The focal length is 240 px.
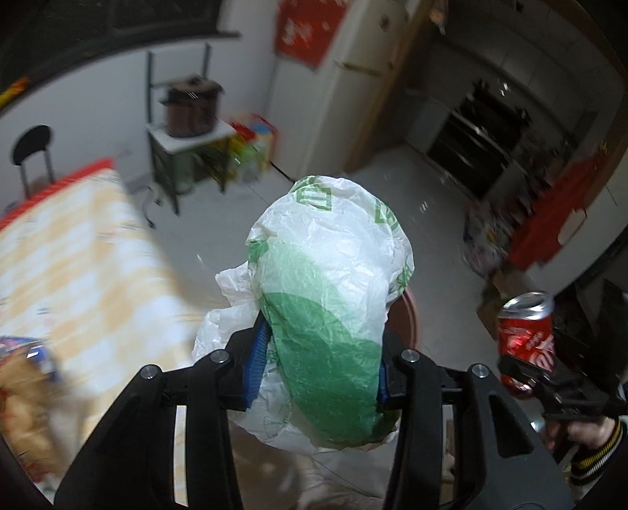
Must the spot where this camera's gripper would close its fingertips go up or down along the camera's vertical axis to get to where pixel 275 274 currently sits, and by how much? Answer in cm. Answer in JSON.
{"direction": "up", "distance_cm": 2.6}

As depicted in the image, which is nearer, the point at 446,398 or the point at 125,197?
the point at 446,398

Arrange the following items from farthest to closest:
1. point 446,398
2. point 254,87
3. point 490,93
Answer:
point 490,93 > point 254,87 > point 446,398

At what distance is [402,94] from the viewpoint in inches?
57.71

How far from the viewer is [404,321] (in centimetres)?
38.4

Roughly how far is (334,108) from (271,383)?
1391 mm

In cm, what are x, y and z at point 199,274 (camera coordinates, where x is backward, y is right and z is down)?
(-103.6, -53.5, 10.7)

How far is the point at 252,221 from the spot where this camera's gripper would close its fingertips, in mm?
1257

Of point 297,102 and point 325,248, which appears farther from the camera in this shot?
point 297,102

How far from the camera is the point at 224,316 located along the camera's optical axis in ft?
0.391

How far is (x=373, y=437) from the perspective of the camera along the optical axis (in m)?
0.070

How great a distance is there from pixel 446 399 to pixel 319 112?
4.541 feet

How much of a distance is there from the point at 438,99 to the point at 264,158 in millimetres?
2290

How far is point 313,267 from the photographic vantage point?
86 mm

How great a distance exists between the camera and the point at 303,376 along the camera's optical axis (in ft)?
0.256

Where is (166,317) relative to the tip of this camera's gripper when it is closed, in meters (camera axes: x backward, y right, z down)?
(-0.067, -0.144, 0.030)

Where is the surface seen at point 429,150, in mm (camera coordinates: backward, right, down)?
(-2573, 1430, -1260)

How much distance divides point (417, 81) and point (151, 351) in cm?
365.1

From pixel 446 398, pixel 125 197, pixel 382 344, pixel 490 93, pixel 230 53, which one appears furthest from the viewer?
pixel 490 93

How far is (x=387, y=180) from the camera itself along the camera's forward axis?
2047 mm

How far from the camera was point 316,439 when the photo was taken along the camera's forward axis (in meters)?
0.078

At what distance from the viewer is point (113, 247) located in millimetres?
234

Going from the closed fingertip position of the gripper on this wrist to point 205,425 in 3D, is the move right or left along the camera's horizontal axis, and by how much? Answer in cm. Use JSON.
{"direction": "left", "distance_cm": 2.7}

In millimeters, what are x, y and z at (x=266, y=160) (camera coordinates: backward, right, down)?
(-1496, -316, -601)

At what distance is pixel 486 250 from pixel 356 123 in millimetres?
1345

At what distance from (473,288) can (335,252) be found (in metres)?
1.898

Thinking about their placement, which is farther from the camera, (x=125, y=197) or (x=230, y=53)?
(x=230, y=53)
